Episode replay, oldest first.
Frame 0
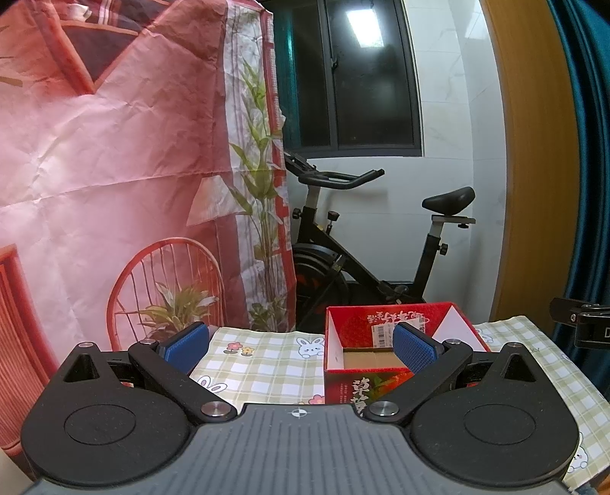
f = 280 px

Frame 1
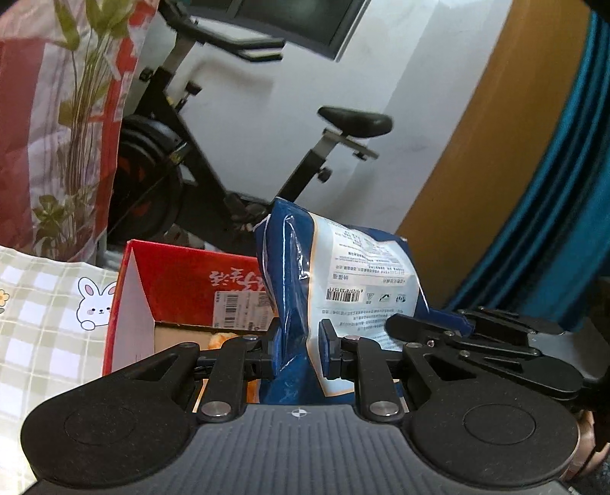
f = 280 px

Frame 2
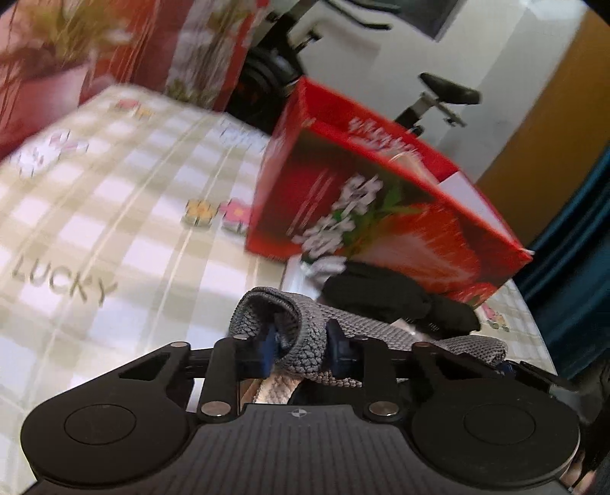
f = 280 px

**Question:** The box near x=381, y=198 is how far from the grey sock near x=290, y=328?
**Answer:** 13 centimeters.

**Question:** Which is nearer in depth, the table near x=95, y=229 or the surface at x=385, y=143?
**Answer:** The table near x=95, y=229.

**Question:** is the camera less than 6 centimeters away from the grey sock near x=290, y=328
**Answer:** Nope.

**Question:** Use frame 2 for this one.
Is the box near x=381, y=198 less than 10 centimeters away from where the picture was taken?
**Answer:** Nope.

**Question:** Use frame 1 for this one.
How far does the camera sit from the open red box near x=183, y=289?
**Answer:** 30 centimeters.

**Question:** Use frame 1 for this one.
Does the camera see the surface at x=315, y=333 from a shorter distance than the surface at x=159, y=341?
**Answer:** Yep.

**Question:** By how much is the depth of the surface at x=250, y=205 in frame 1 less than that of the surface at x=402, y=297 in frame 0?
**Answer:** 23 centimeters.

